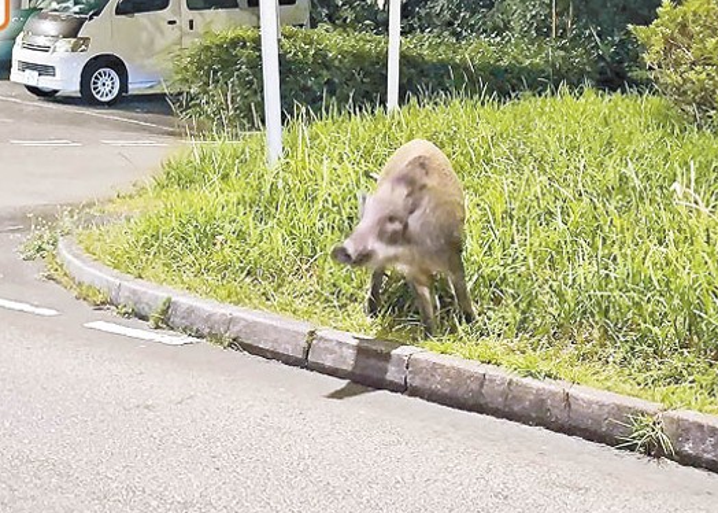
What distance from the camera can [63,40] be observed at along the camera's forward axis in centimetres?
1879

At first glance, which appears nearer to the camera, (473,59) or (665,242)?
(665,242)

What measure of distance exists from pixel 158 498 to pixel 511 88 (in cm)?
1215

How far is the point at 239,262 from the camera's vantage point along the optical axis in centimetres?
754

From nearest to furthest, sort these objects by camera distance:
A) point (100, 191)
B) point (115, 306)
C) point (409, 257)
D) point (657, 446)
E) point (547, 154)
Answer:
point (657, 446) < point (409, 257) < point (115, 306) < point (547, 154) < point (100, 191)

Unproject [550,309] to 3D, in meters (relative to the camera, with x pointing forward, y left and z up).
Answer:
(6.32, -0.85, -0.24)

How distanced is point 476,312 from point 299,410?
1134 millimetres

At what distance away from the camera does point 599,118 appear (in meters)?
10.3

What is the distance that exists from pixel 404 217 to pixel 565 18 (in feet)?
41.6

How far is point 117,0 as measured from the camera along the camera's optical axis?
752 inches

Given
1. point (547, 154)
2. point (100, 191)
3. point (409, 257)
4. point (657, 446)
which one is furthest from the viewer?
point (100, 191)

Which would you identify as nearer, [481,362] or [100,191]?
[481,362]

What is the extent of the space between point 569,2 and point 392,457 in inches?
543

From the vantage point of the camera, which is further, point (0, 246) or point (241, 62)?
point (241, 62)

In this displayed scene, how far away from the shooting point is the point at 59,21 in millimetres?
18989

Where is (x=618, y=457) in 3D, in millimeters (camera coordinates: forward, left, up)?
(5324, -975, -754)

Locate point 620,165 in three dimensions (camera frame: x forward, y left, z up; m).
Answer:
(8.45, -1.56, 0.54)

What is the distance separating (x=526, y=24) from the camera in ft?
60.5

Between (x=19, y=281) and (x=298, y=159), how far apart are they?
186cm

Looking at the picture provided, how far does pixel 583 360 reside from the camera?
19.6 ft

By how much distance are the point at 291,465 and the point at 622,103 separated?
6.75 meters

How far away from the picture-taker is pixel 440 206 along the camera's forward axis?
6.42 metres

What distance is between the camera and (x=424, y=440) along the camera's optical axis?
5.46 metres
